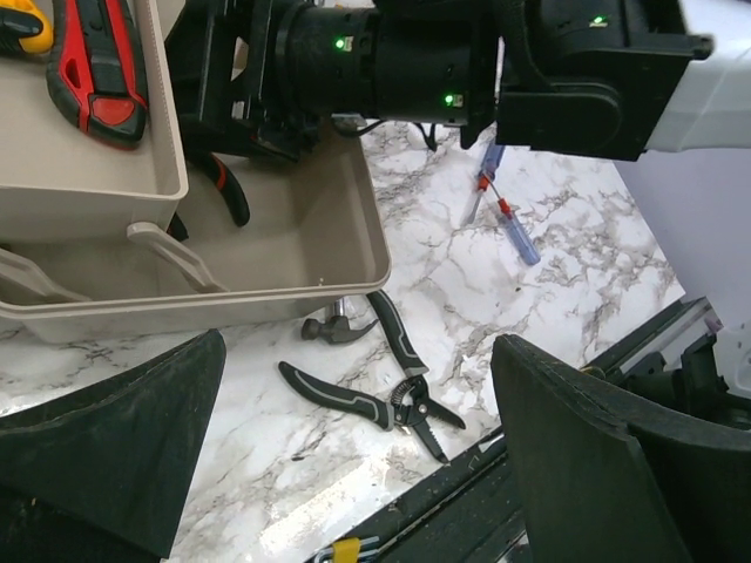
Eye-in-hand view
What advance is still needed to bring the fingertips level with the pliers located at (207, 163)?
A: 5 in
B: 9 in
B
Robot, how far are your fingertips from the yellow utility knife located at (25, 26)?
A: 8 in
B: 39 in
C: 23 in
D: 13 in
A
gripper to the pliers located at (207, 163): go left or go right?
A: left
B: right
A
